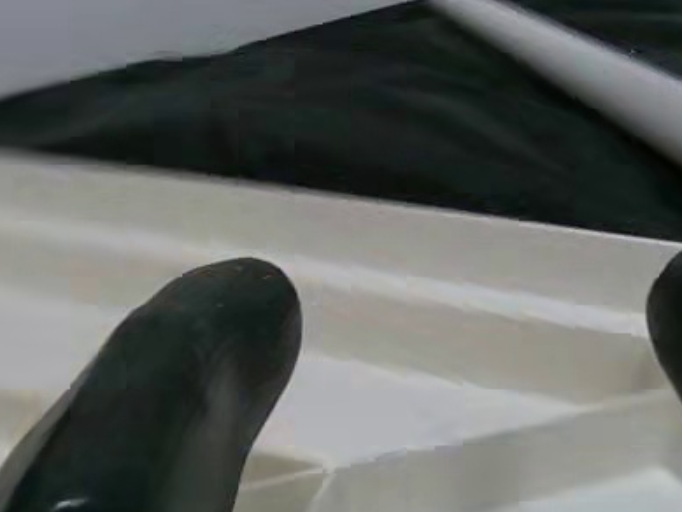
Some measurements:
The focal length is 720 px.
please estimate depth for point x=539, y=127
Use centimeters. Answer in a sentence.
I'd say 37.9 cm.
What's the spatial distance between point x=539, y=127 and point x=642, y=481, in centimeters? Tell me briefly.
23.4 cm
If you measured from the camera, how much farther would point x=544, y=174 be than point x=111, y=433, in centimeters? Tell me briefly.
Looks like 27.5 cm.
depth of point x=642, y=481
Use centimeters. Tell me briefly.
Roughly 18.8 cm.
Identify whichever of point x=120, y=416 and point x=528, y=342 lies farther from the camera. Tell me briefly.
Point x=528, y=342, I'd say.
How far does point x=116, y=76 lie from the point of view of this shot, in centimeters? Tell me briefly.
48.0 cm, roughly.
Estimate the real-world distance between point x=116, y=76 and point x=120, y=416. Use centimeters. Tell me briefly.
45.4 cm
